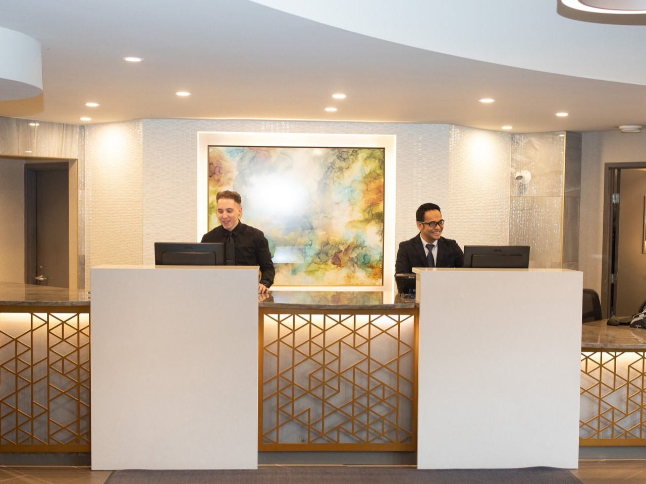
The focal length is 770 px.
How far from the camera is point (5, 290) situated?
5292mm

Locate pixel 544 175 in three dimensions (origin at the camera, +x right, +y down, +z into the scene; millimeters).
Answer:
(2347, -702, 8086)

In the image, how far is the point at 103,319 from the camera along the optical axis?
451 cm

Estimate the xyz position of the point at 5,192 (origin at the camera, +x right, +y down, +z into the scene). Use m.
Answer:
(-3.50, -0.54, 8.53)

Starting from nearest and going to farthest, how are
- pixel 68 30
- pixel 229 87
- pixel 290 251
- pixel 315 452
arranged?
1. pixel 68 30
2. pixel 315 452
3. pixel 229 87
4. pixel 290 251

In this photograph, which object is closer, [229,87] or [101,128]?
[229,87]

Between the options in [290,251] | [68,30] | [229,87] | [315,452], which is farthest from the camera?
[290,251]

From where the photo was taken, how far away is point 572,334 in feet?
15.3

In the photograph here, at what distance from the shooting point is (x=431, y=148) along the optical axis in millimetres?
7631

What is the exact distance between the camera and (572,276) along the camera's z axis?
4631 millimetres

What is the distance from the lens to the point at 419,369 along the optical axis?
15.1ft

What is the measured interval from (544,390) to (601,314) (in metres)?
2.52

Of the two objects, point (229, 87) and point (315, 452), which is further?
point (229, 87)

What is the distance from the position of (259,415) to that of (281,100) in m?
2.72

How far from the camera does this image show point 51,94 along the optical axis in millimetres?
6041

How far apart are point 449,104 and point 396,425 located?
2817 mm

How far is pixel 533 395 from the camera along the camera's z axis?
465 cm

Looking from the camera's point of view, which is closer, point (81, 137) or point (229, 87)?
point (229, 87)

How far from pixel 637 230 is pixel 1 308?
6.63 metres

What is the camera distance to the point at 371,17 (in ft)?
13.5

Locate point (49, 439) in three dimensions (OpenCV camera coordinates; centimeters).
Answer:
(-170, 123, 480)

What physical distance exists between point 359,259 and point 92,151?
9.78 ft

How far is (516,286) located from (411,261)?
1.47 m
